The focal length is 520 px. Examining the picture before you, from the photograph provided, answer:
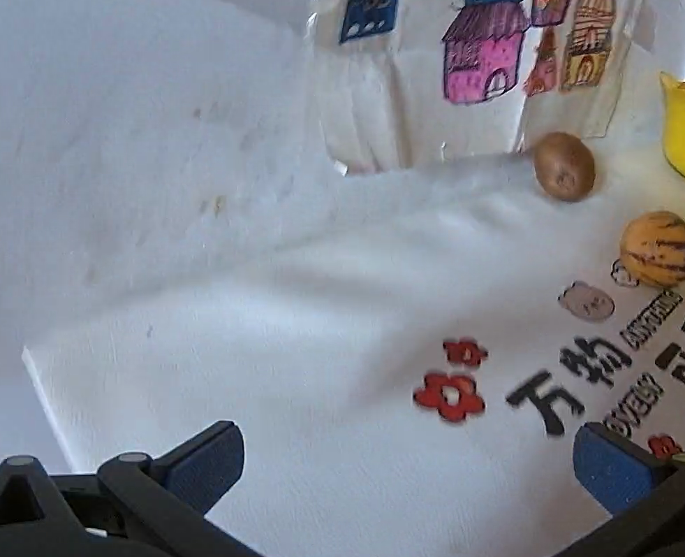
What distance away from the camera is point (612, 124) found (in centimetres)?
47.4

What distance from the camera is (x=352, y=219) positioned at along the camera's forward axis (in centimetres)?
32.3

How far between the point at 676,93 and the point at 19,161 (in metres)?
0.56

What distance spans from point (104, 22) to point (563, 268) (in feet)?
0.96

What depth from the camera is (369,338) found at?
0.802ft

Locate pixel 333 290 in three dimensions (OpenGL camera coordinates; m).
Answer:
(-0.005, -0.006, -0.272)

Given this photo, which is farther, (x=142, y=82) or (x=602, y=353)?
(x=602, y=353)

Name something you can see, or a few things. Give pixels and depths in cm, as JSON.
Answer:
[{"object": "kiwi", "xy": [565, 166], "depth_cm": 36.8}]

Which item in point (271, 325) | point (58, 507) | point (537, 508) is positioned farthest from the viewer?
point (271, 325)

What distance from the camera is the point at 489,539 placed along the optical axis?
0.532 feet

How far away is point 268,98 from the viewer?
0.813 ft

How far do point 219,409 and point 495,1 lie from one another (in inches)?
11.33

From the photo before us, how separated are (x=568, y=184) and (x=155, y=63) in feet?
1.01

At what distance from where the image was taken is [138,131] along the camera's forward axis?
0.22 m

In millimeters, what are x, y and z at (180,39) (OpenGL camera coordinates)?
(-74, 105, -205)

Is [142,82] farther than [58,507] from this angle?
Yes

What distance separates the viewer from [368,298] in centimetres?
26.9

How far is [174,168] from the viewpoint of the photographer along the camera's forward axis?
238 mm
